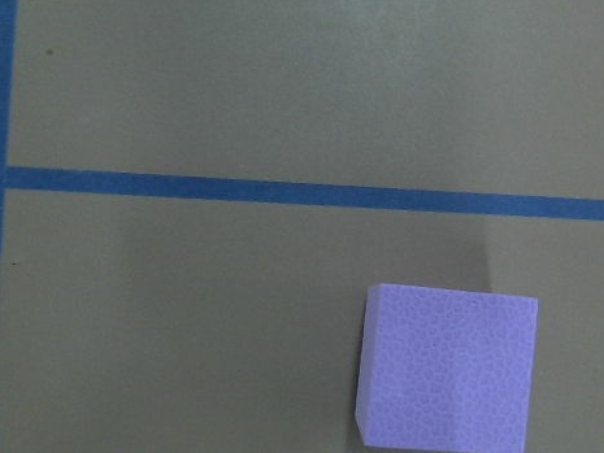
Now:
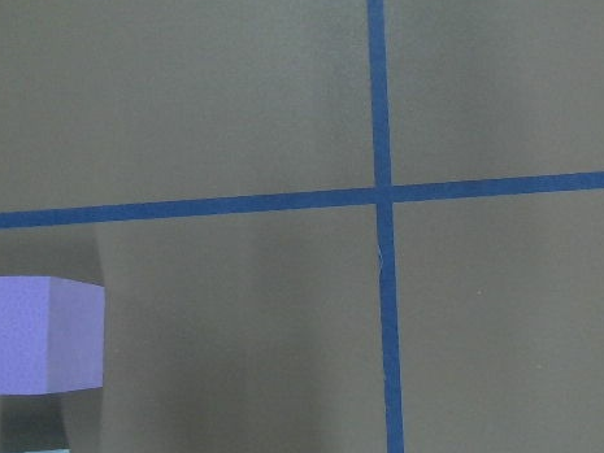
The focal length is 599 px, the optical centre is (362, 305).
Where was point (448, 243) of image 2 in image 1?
out of view
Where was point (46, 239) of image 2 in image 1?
[420, 229]
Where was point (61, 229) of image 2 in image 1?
[441, 217]
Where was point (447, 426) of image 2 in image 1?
out of view
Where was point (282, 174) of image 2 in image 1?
out of view
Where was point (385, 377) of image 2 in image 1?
out of view
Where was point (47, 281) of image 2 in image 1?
[535, 304]
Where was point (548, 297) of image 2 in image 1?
out of view
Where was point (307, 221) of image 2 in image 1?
out of view
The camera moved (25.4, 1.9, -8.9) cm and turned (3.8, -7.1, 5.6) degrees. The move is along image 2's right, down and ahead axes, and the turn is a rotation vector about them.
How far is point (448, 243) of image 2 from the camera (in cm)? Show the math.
Match in image 1: out of view, so can't triangulate
Depth: about 35.8 cm
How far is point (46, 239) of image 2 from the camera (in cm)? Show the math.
Match in image 1: (420, 229)
Lens distortion: small
With the camera's turn undone = (420, 229) rotated by (-3.8, 7.1, -5.6) degrees = (490, 259)
Parallax in x = 490 - 46 = 444 px
Pixels from centre = 490 - 362 = 128 px
Depth = (focal length * move right - pixels from centre * move ahead) / parallax = (599 * 25.4 - 128 * (-8.9)) / 444 = (15214.6 - (-1139.2)) / 444 = 16353.8 / 444 = 36.8 cm
